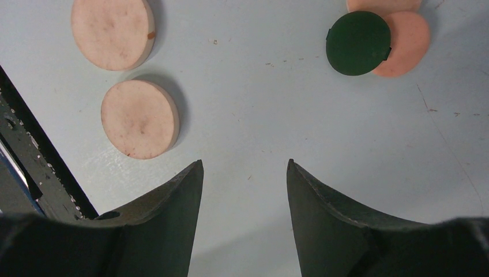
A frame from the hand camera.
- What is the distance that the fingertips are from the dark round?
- 5.9 in
